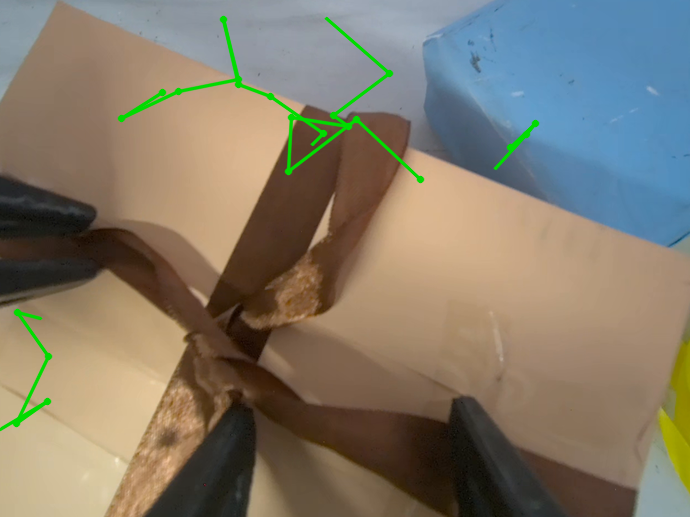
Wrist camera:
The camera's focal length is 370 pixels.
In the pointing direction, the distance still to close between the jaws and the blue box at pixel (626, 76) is 11.7 centimeters.
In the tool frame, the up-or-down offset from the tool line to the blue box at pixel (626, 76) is 6.3 centimeters up.
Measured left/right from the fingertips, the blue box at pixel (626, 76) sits 12.7 centimeters to the right.
